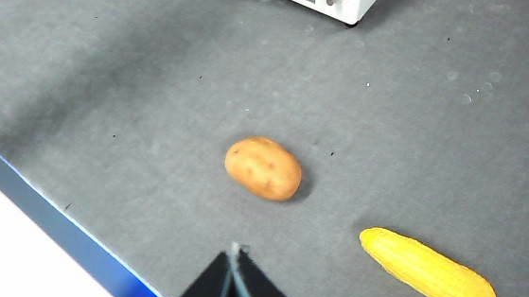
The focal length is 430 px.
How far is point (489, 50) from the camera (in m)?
0.56
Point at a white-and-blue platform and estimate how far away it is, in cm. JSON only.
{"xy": [8, 266], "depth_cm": 48.9}
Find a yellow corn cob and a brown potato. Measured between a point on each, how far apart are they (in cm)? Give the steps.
Yellow corn cob: pixel (427, 273), depth ≈ 40.1 cm
Brown potato: pixel (264, 169), depth ≈ 45.9 cm
Gap across the image ≈ 17.8 cm
Depth gap = 45.9 - 40.1 = 5.8 cm
Distance = √(gap across the image² + depth gap²) = √(17.8² + 5.8²) = 18.7 cm
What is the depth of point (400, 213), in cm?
47.3
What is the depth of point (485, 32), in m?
0.57
